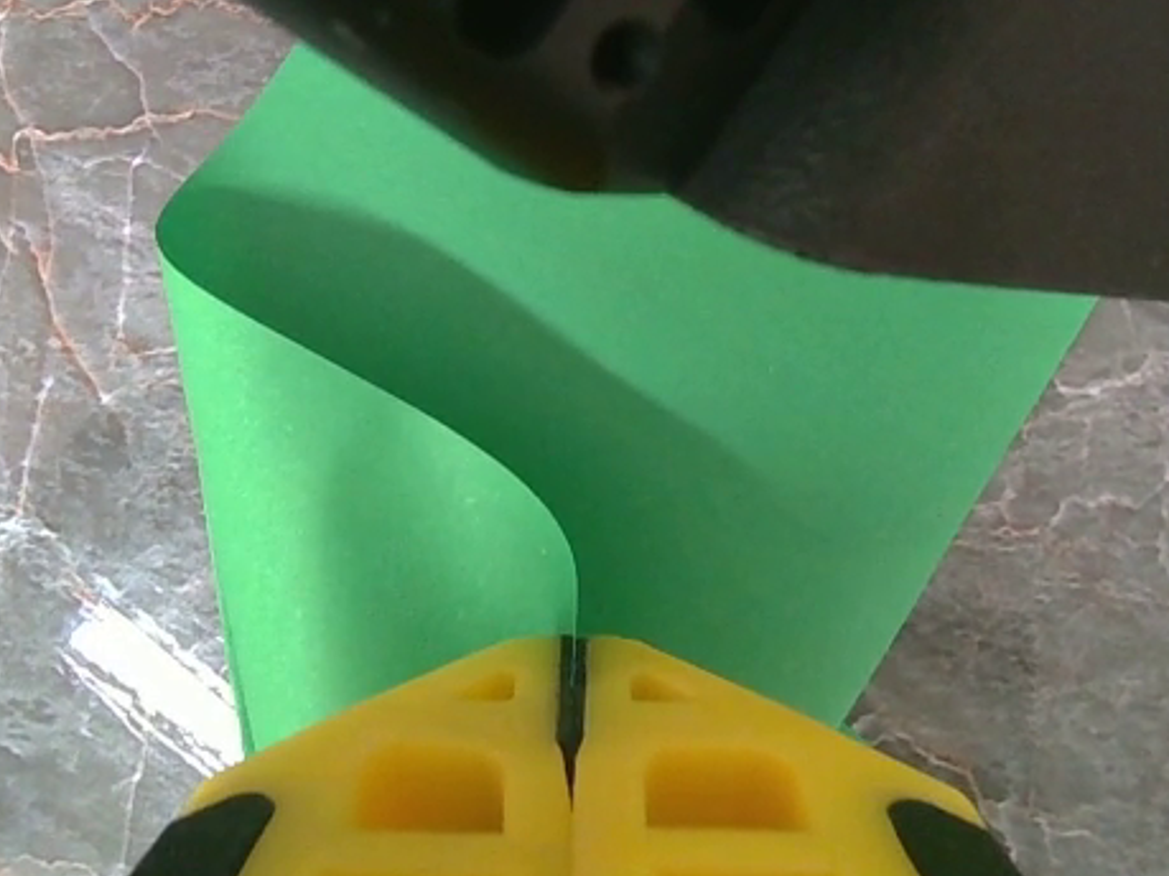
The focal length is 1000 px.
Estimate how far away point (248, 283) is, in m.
0.121
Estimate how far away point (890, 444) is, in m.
0.105
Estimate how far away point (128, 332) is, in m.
0.124
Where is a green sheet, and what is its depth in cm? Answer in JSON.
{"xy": [500, 408], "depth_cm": 11.4}
